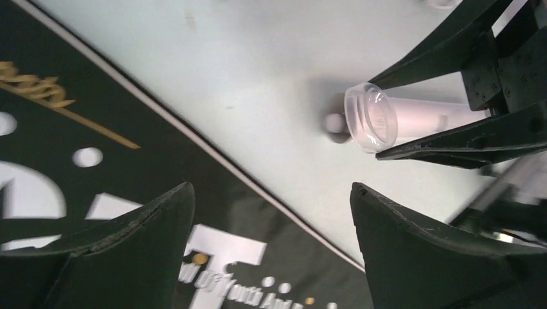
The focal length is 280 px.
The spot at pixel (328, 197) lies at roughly 15.3 in from the camera.
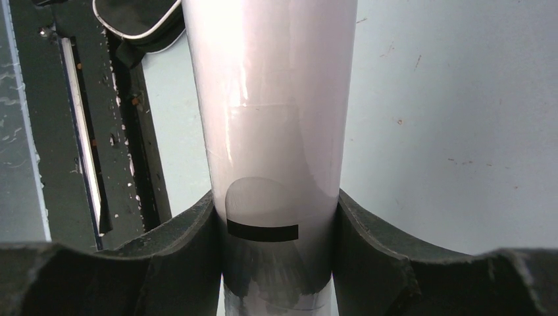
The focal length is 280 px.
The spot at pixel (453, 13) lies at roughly 10.2 in from the camera.
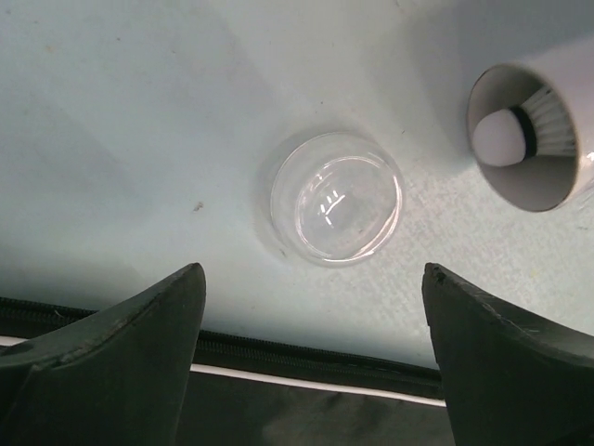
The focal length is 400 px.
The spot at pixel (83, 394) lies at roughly 2.9 in from the camera.
